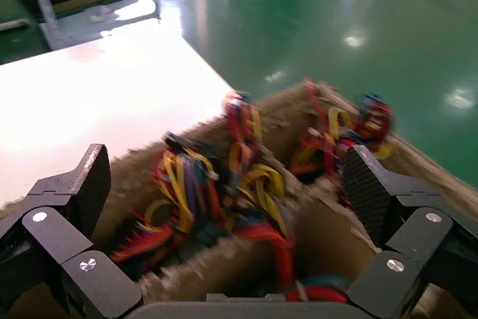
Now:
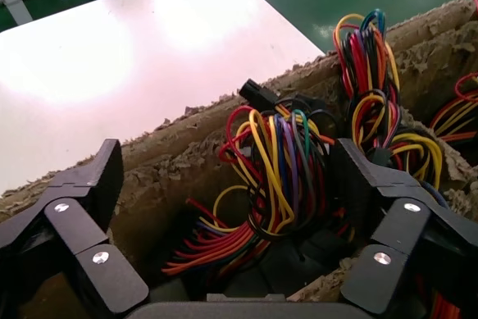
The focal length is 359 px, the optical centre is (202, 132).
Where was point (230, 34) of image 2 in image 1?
[172, 87]
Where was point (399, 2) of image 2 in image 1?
[323, 58]
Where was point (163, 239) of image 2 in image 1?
[112, 242]
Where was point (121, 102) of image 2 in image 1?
[75, 143]
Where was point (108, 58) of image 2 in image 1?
[64, 104]
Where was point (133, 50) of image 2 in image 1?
[87, 97]
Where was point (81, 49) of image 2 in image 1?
[39, 95]
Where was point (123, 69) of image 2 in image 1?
[77, 114]
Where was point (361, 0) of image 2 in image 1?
[292, 55]
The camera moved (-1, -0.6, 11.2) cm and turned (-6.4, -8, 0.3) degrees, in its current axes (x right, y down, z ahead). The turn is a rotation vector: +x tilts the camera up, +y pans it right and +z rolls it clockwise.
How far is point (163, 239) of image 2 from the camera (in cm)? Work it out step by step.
Match in image 1: (112, 242)
Lens distortion: small
With the camera's turn undone = (112, 242) rotated by (6.4, 8, -0.3) degrees = (166, 198)
Disparity in y = 198 - 239 = -41 px
Pixels from centre = 198 - 132 = 66 px
Depth = (focal length * move down - pixels from centre * move ahead) / disparity = (359 * (-0.6) - 66 * 11.2) / (-41) = (-215.4 - 739.2) / (-41) = -954.6 / (-41) = 23.3 cm
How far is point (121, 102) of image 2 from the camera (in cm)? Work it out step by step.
Match in image 1: (75, 143)
Lens distortion: small
With the camera's turn undone = (75, 143) rotated by (6.4, 8, -0.3) degrees = (129, 104)
Disparity in x = 129 - 121 = 8 px, too small to triangulate
Depth ≈ 61.6 cm
